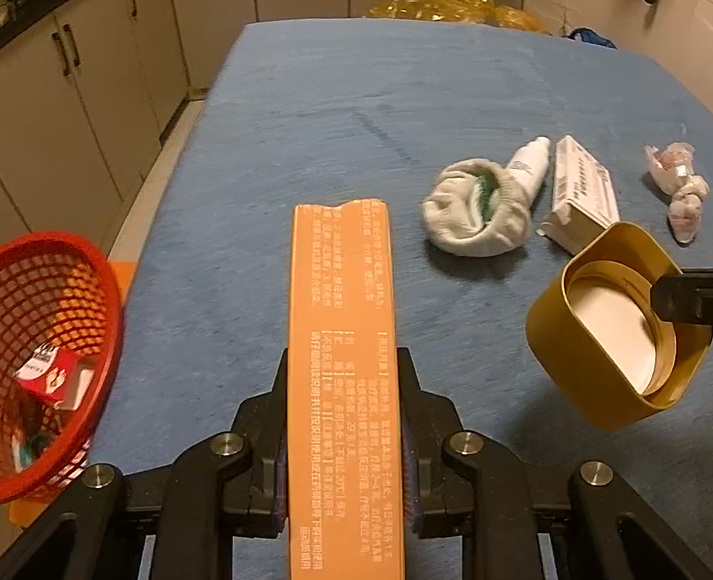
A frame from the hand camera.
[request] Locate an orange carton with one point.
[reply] (347, 400)
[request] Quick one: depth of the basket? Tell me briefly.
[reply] Approximately 27.6 centimetres.
